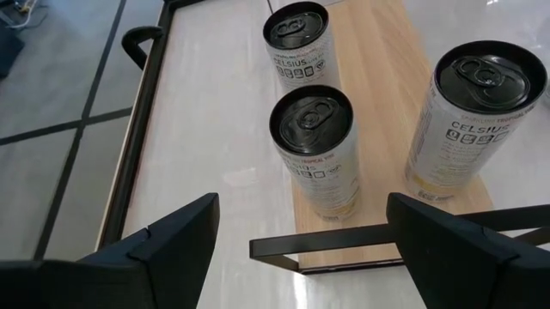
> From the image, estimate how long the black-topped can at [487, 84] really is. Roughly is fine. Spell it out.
Fourteen centimetres
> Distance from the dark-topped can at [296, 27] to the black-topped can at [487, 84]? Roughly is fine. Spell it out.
Fourteen centimetres
